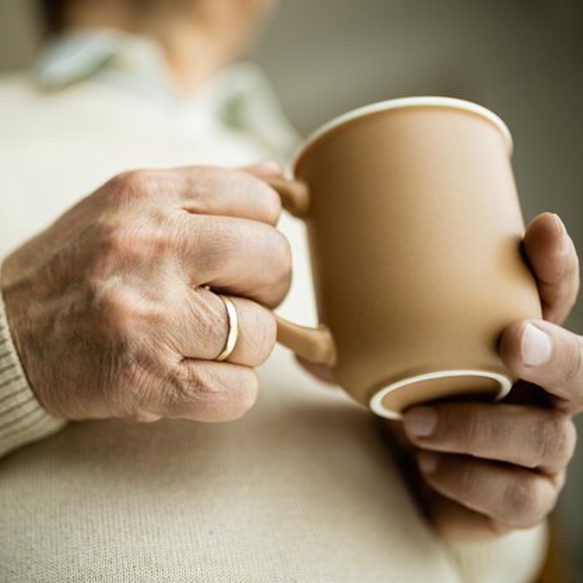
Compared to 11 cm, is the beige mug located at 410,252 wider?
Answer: Nope.
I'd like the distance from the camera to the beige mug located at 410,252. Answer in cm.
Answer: 24.5 cm.
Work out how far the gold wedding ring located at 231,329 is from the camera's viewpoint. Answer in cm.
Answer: 25.1 cm.
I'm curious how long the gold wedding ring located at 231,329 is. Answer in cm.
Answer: 2.1 cm.
